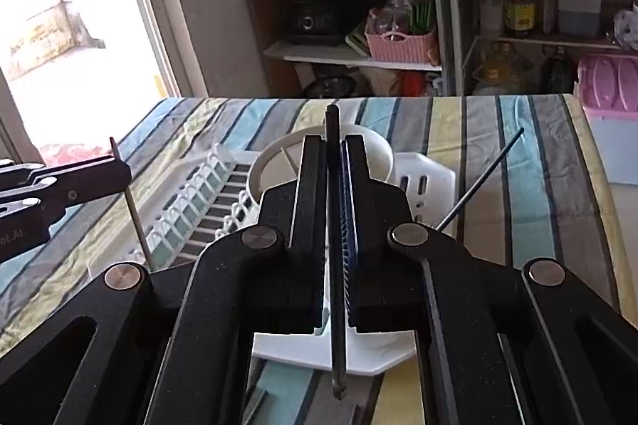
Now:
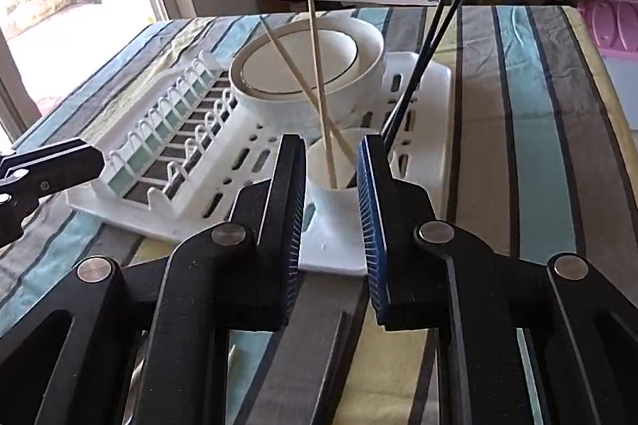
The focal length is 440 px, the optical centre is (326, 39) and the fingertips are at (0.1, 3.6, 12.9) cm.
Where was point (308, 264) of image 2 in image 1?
[325, 366]
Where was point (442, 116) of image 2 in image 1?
[446, 220]
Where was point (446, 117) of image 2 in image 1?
[450, 222]
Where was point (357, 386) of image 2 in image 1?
out of view
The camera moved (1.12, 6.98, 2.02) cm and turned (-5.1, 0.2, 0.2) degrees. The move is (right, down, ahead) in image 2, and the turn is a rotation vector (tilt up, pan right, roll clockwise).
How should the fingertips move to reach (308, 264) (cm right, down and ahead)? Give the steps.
In image 1: (325, 366)
Lens distortion: too large to triangulate
Depth by eye ≈ 25.5 cm
Right of the camera ≈ -1.1 cm
Down from the camera ≈ 14.4 cm
Offset = (right, down, depth) - fingertips = (-1.1, 14.4, 25.5) - (0.1, 3.6, 12.9) = (-1.2, 10.8, 12.6) cm
Would the fingertips close on that exact spot? no
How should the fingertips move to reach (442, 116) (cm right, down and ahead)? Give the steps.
In image 1: (446, 220)
Lens distortion: too large to triangulate
Depth by eye ≈ 36.6 cm
Right of the camera ≈ 10.0 cm
Down from the camera ≈ 6.6 cm
Offset = (right, down, depth) - fingertips = (10.0, 6.6, 36.6) - (0.1, 3.6, 12.9) = (9.9, 3.0, 23.7) cm
Would the fingertips close on that exact spot? no
